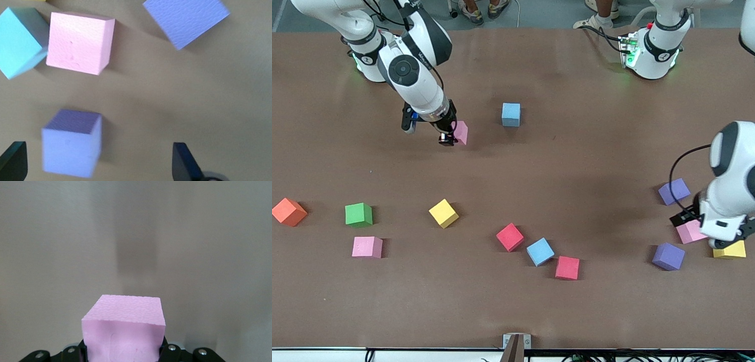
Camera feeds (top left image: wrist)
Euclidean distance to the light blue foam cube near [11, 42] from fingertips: 176 millimetres
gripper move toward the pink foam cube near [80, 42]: left: 26 millimetres; up: 75 millimetres; forward: 104 millimetres
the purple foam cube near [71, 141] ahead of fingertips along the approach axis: 123 millimetres
